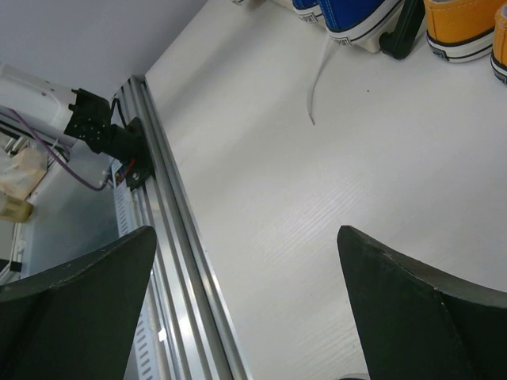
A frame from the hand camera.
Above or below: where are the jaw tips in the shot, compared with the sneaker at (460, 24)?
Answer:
Below.
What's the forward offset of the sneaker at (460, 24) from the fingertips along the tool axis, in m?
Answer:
~0.211 meters.
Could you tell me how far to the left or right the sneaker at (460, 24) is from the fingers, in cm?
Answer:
Right: 19.0 centimeters.
